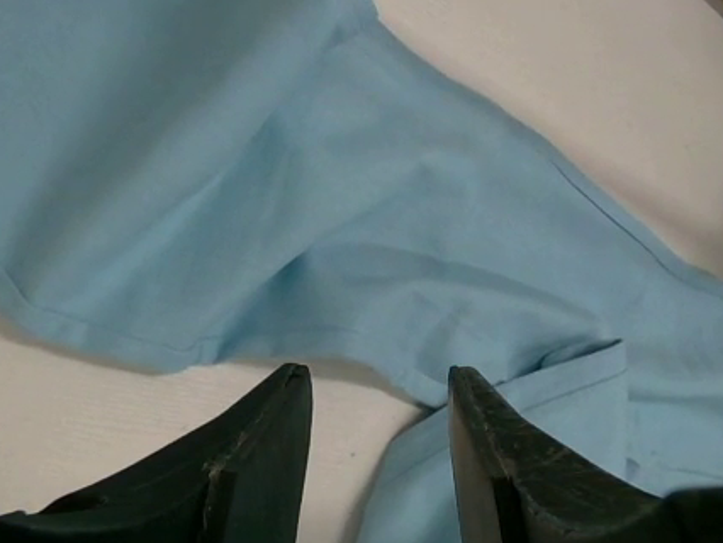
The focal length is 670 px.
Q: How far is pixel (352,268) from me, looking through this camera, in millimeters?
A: 402 millimeters.
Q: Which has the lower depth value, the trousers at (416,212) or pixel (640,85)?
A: The trousers at (416,212).
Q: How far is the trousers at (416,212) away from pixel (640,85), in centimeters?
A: 28.6 centimeters.
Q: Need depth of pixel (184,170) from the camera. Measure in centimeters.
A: 33.9 centimeters.
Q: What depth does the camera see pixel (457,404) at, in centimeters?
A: 12.0 centimeters.
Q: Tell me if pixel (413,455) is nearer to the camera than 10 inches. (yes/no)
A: No.
